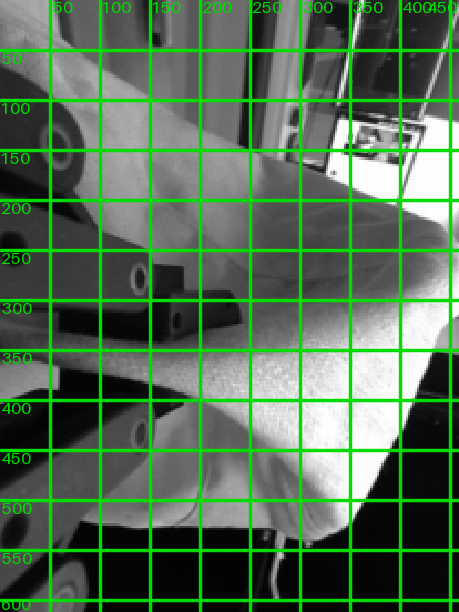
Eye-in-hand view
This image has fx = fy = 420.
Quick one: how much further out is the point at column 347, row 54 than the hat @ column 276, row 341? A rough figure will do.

5 feet

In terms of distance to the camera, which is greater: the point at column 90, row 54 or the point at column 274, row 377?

the point at column 90, row 54

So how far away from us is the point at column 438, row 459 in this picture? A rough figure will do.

5 feet

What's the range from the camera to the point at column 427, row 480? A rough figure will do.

5 feet

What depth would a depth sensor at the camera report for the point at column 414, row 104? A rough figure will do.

5 feet

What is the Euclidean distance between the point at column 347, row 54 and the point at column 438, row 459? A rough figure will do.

5 feet

